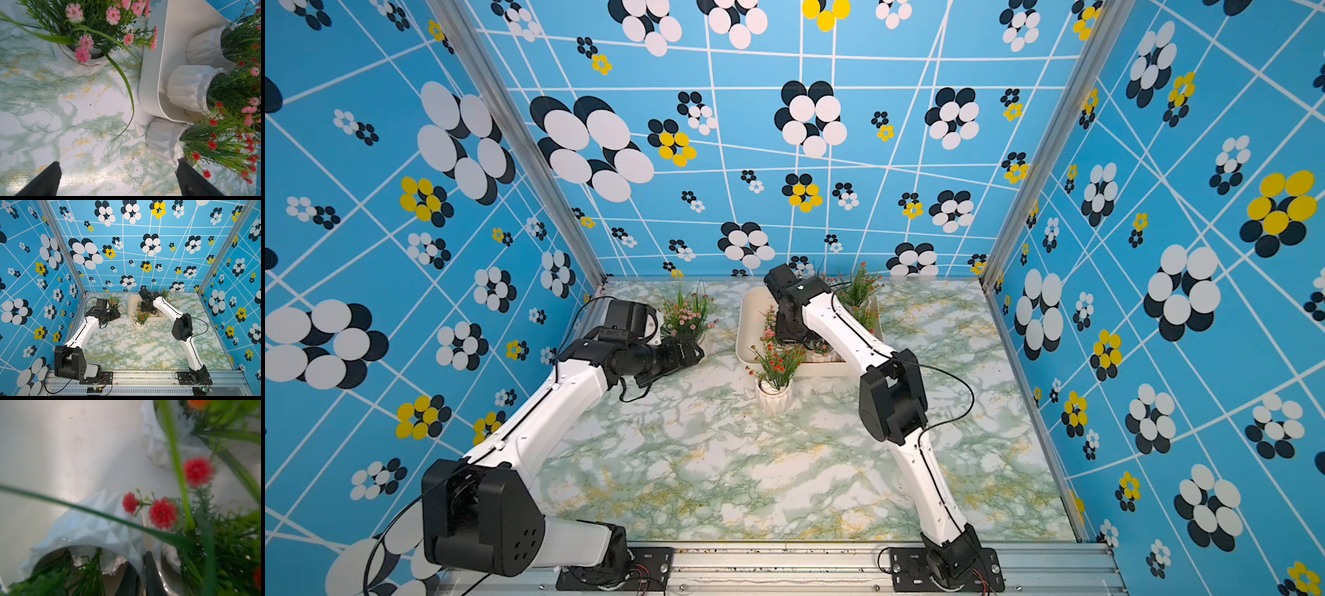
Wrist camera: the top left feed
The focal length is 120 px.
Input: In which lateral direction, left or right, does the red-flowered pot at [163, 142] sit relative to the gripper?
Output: Right.
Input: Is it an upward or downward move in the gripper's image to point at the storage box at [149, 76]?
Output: Up.
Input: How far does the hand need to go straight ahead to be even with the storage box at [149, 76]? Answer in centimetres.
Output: 16.4 centimetres.
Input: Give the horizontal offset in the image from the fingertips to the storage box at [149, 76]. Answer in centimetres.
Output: Right 6.3 centimetres.
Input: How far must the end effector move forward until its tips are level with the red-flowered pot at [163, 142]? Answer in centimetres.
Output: 11.6 centimetres.
